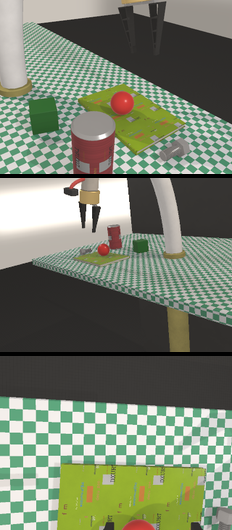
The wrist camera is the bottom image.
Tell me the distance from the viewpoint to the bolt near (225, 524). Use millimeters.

The camera is 304 millimeters from the bolt near (225, 524).

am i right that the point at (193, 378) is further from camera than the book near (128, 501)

yes

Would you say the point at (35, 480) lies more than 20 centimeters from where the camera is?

yes

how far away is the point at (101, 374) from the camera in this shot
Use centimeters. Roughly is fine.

The depth is 119 centimeters.

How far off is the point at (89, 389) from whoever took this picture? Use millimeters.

I'd estimate 1188 millimeters.

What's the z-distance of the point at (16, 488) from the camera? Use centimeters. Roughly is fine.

29 centimeters, roughly.

